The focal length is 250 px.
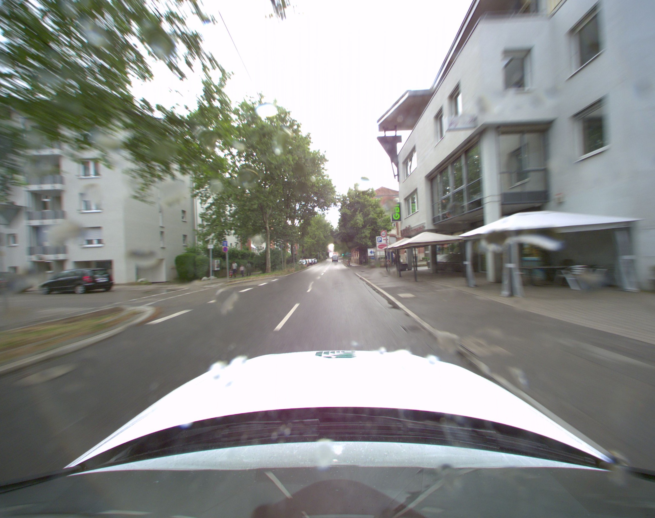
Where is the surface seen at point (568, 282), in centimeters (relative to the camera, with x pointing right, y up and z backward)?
(894, -91, -927)

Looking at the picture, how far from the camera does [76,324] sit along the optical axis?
538cm

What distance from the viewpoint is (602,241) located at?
8351mm

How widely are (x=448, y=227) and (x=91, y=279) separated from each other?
77.3ft

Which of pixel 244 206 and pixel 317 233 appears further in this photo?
pixel 317 233

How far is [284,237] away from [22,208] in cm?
2172

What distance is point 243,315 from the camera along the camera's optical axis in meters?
6.57

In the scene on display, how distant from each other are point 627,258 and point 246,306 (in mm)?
12009

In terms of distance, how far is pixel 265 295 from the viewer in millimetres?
10368

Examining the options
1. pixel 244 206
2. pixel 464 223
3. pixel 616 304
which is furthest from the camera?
pixel 244 206

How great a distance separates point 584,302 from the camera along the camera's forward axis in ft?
21.0

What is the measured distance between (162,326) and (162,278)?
70.5ft

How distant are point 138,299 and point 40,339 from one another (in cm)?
829

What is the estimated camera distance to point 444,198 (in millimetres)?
15070

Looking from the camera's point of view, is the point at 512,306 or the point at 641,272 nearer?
the point at 512,306

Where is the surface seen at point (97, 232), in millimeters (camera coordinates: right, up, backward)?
(-18446, 1958, -19296)

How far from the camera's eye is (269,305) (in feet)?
26.0

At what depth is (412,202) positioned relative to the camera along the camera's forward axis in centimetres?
2300

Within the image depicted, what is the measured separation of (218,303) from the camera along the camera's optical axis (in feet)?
27.7

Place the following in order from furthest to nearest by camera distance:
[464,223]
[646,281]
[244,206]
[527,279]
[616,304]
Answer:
[244,206] → [464,223] → [527,279] → [646,281] → [616,304]

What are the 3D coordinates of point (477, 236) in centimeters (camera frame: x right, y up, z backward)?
(551, 78, -929)

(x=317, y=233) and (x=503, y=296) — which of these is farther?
(x=317, y=233)

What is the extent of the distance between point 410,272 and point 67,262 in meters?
26.8
